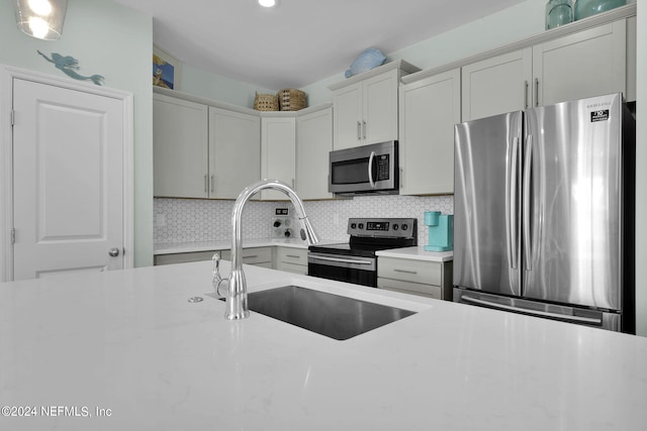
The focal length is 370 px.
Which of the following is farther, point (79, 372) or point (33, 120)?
point (33, 120)

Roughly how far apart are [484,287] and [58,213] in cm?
277

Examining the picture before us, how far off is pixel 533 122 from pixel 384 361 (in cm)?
176

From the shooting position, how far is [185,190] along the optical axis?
345cm

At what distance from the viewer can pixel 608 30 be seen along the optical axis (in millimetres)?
2033

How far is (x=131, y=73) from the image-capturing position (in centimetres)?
278

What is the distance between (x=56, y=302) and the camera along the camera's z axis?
115cm

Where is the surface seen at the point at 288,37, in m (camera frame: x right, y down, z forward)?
(-0.30, -1.56, 3.21)

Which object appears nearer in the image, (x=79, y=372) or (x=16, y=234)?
(x=79, y=372)

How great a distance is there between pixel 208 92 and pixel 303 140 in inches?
45.6

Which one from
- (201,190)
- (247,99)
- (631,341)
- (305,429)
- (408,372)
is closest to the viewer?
(305,429)

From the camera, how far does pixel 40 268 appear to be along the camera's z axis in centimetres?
242

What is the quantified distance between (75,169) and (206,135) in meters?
1.28

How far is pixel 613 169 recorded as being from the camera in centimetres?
167

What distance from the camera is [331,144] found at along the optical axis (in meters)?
3.67

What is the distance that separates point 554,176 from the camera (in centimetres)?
183

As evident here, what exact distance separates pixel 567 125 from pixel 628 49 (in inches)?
25.0

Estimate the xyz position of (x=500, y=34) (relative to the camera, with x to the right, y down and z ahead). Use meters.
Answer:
(1.36, -1.39, 2.82)

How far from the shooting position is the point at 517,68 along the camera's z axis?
7.85ft

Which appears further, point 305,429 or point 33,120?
point 33,120

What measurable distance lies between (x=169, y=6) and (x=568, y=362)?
317 cm

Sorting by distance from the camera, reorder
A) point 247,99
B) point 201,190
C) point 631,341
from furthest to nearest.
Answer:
point 247,99 → point 201,190 → point 631,341

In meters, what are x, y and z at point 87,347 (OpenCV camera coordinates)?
(-0.49, 0.28, 0.77)
